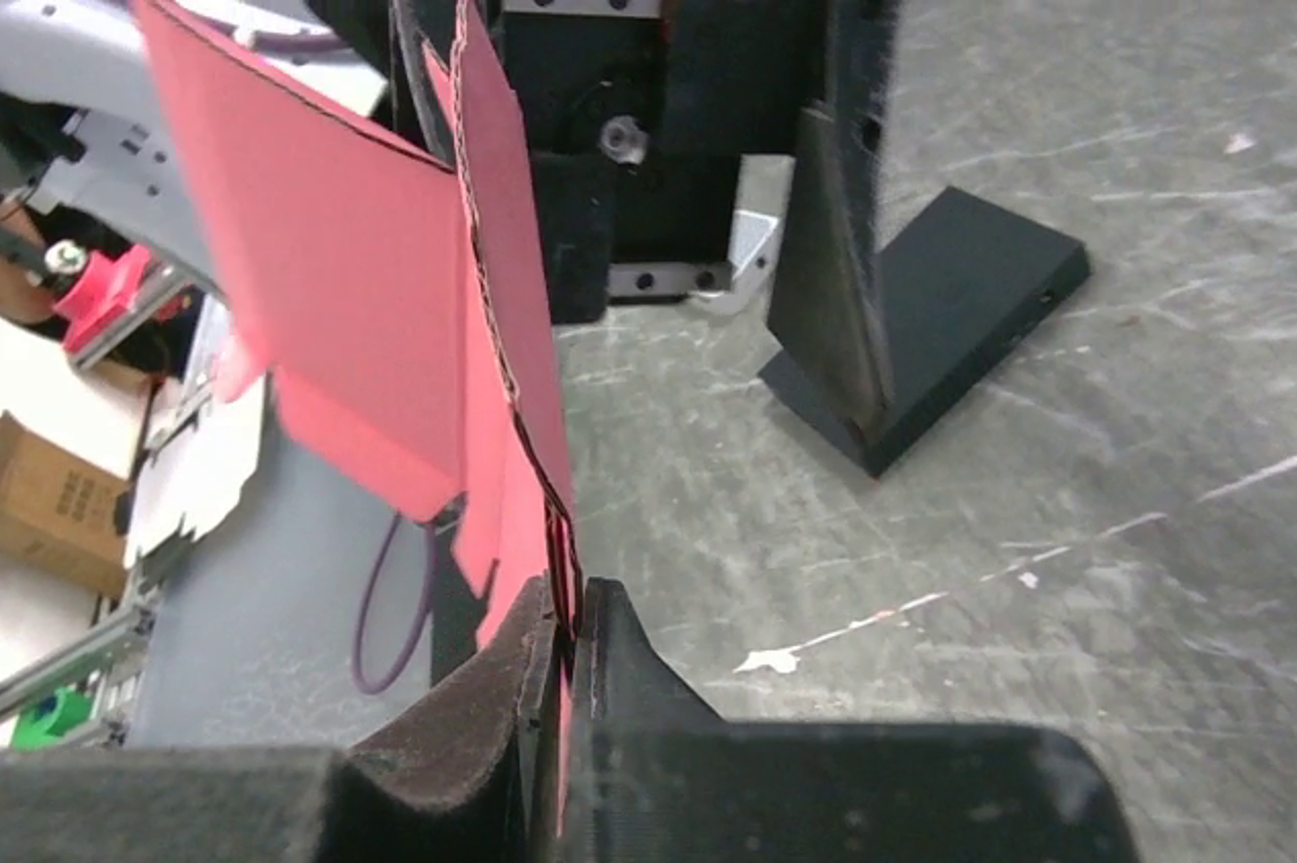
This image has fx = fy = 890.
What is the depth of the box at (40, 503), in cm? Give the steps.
Real size ≈ 34.6 cm
Edge pixels: (21, 559), (59, 448)
Size in the image = √((59 − 21)² + (559 − 448)²) = 117 px
Depth = focal length × real size / size in the image = 890 × 34.6 / 117 = 263.2 cm
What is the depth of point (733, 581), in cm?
50.5
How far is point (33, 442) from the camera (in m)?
2.61
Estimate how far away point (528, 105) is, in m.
0.25
